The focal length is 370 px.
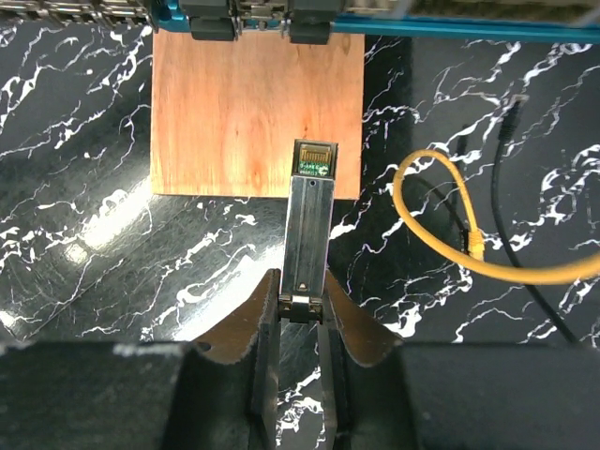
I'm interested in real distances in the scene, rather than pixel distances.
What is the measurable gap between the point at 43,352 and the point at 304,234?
0.083 meters

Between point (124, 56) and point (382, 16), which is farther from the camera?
point (124, 56)

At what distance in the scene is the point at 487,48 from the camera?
39.3 centimetres

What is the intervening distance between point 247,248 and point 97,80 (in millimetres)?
246

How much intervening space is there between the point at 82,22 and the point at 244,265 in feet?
1.027

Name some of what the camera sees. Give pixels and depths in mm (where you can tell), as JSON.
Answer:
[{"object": "plug", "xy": [309, 225], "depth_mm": 112}, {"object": "thin dark cable", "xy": [502, 230]}, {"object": "yellow cable", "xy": [431, 234]}]

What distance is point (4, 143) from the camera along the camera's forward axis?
40.0 centimetres

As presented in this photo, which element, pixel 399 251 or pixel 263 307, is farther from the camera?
pixel 399 251

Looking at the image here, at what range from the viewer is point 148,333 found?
1.334 ft

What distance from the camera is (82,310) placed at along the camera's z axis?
0.407 meters

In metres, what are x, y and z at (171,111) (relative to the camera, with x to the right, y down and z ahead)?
(-0.140, -0.124, 0.385)

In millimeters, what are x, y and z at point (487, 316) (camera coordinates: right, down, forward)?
(204, 97, 403)

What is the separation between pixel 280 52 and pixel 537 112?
28.5 cm

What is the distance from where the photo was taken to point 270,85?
0.383 m

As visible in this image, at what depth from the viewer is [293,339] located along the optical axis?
40.6 cm

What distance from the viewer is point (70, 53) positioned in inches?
15.60

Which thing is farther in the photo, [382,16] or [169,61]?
[169,61]

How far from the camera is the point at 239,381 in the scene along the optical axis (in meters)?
0.047
